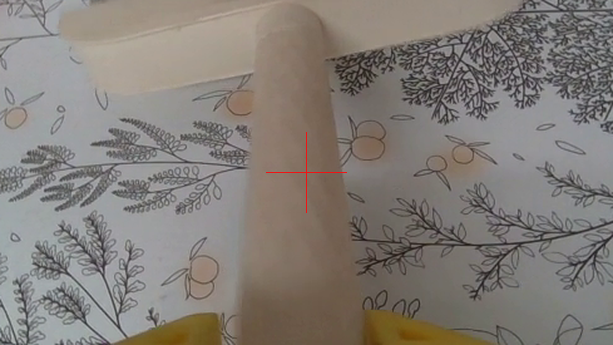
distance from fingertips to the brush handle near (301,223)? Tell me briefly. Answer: 2.3 cm in a straight line.
